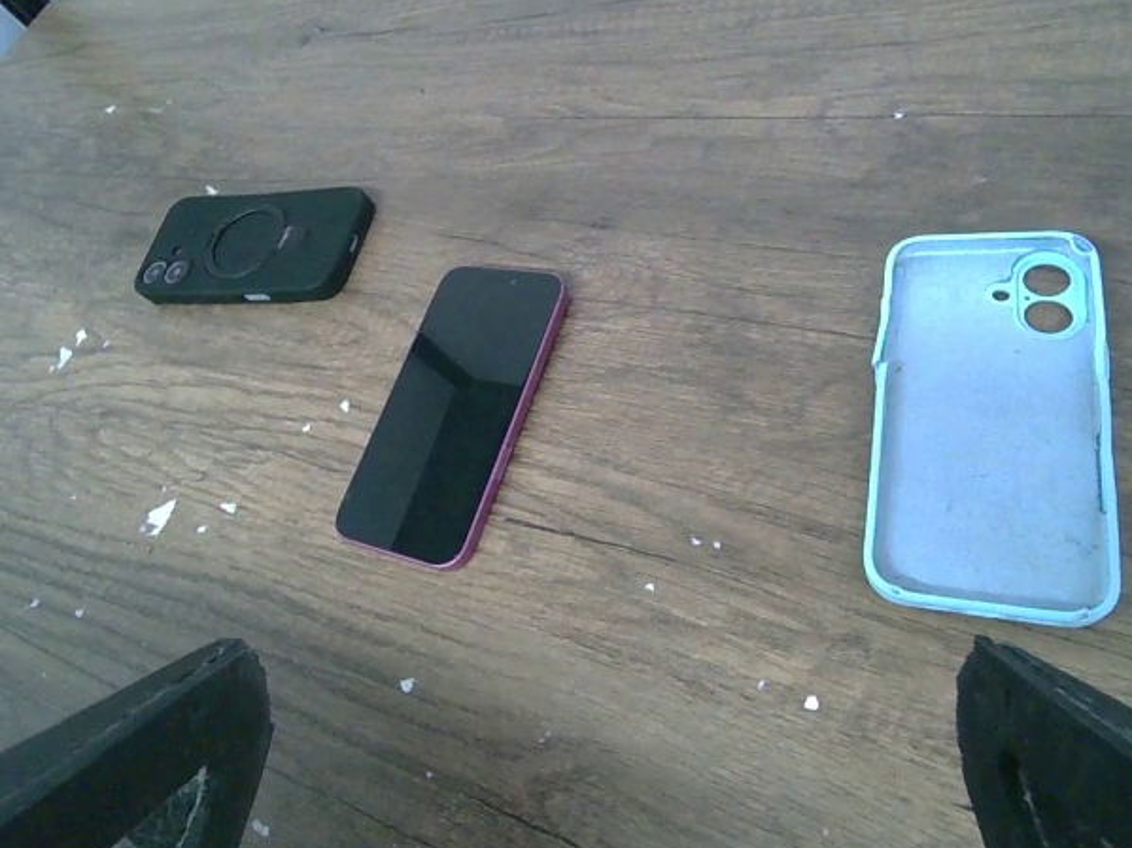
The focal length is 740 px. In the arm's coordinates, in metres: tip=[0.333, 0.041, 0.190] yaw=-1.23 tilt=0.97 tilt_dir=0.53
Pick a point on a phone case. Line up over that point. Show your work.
Phone case: at (993, 491)
Where the gripper would land: (753, 774)
Offset right in the picture ≈ 0.092 m
Offset up in the picture ≈ 0.088 m
Picture right, in the arm's axes = (cos(yaw), sin(yaw)) = (cos(-1.23), sin(-1.23)) = (0.334, -0.942)
Picture up, in the arm's axes = (-sin(yaw), cos(yaw)) = (0.942, 0.334)
Move = offset right · picture right + offset up · picture up = 0.092 · (0.334, -0.942) + 0.088 · (0.942, 0.334) = (0.114, -0.057) m
Goal = tip + move = (0.333, 0.041) + (0.114, -0.057) = (0.447, -0.016) m
Distance to move = √(0.114² + (-0.057)²) = 0.127 m
Lined up before the move (within 0.02 m)? 0.127 ≥ 0.02, so no
